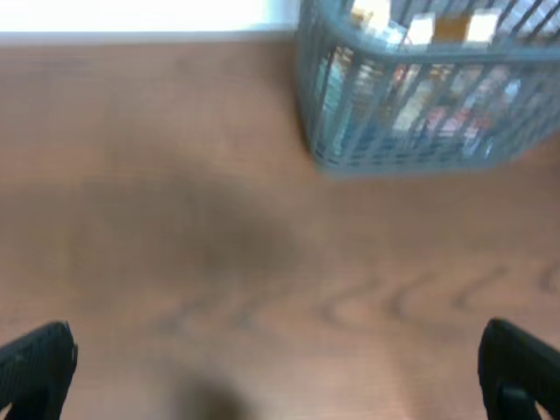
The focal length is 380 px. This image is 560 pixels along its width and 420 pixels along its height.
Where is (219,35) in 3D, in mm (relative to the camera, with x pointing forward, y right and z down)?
(747, -121, -348)

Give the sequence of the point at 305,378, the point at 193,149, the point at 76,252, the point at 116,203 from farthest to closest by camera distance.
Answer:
the point at 193,149, the point at 116,203, the point at 76,252, the point at 305,378

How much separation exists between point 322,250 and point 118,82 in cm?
46.3

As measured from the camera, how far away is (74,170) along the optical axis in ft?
1.83

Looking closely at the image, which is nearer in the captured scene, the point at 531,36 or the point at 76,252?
the point at 76,252

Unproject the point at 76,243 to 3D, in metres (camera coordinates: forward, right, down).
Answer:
(0.505, -0.282, 0.046)

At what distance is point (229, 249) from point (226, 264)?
23mm

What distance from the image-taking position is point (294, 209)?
57.5 centimetres

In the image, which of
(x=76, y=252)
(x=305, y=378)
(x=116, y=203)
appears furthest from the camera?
(x=116, y=203)

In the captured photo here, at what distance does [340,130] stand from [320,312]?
238mm

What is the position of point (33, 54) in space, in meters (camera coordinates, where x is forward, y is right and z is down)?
(0.666, -0.457, -0.289)

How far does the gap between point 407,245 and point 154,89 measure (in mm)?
496

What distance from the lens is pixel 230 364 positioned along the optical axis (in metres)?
0.46

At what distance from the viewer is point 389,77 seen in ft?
1.29

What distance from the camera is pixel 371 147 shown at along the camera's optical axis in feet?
1.73

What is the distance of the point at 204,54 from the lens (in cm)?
71.6

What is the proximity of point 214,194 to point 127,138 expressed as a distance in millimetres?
177

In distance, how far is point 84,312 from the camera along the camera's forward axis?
46.3 centimetres

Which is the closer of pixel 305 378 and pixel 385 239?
pixel 305 378

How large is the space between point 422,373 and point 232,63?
597 mm

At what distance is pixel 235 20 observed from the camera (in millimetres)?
729

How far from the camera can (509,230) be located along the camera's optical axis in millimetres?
608

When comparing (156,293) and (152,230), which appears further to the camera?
(152,230)
